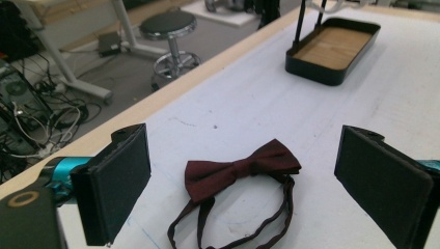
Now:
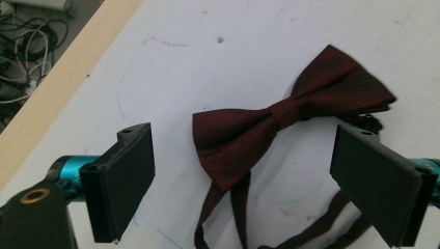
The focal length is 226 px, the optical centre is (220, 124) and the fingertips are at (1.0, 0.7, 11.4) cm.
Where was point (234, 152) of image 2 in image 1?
[207, 181]
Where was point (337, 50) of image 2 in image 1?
[279, 142]
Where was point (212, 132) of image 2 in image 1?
[197, 170]
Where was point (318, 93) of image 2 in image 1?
[261, 158]
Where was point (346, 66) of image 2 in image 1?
[281, 150]
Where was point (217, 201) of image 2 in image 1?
[189, 210]
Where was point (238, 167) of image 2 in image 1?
[208, 190]
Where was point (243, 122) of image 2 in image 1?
[216, 167]
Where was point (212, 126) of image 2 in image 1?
[198, 167]
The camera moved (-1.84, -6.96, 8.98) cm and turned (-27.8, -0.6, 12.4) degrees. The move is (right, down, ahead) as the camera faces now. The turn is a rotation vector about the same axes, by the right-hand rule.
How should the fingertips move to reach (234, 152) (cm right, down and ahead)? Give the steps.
In image 1: (207, 181)
Lens distortion: small
With the camera's turn undone = (207, 181) rotated by (27.8, 0.6, -12.4) degrees = (210, 71)
Disparity in y = 71 − 152 = -81 px
Pixels from centre = 71 − 124 = -53 px
Depth = (focal length × move down − pixels from centre × move ahead) ÷ disparity = (226 × (-6.96) − (-53) × 8.98) ÷ (-81) = (-1572.96 − (-475.94)) ÷ (-81) = -1097.02 ÷ (-81) = 13.5 cm
Right of the camera = (x − centre x) × depth ÷ focal length = (234 − 220) × 13.5 ÷ 226 = 0.8 cm
Down from the camera = (y − centre y) × depth ÷ focal length = (152 − 124) × 13.5 ÷ 226 = 1.7 cm
From the fingertips = (right, down, depth) − fingertips = (0.8, 1.7, 13.5) − (1.0, 0.7, 11.4) = (-0.2, 1.0, 2.1) cm
Between the fingers? no
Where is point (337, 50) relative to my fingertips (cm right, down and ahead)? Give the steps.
In image 1: (279, 142)
Lens distortion: small
With the camera's turn undone = (279, 142) rotated by (27.8, 0.6, -12.4) degrees = (277, 12)
Disparity in x = 277 − 337 = -60 px
Pixels from centre = 277 − 220 = 57 px
Depth = (focal length × move right − pixels from centre × move ahead) ÷ disparity = (226 × (-1.84) − 57 × 8.98) ÷ (-60) = (-415.84 − 511.86) ÷ (-60) = -927.7 ÷ (-60) = 15.5 cm
Right of the camera = (x − centre x) × depth ÷ focal length = (337 − 220) × 15.5 ÷ 226 = 8.0 cm
Down from the camera = (y − centre y) × depth ÷ focal length = (50 − 124) × 15.5 ÷ 226 = -5.1 cm
From the fingertips = (right, down, depth) − fingertips = (8.0, -5.1, 15.5) − (1.0, 0.7, 11.4) = (7.0, -5.8, 4.1) cm
Between the fingers? no
